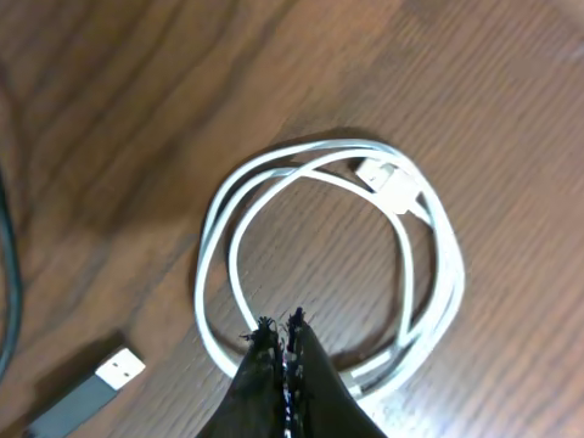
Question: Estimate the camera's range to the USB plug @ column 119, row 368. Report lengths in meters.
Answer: 0.144m

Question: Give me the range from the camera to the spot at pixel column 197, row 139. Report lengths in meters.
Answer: 0.149m

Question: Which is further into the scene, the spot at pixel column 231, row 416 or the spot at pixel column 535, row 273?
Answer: The spot at pixel column 535, row 273

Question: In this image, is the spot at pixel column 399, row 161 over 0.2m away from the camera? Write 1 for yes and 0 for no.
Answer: 0

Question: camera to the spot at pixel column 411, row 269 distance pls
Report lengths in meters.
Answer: 0.165m

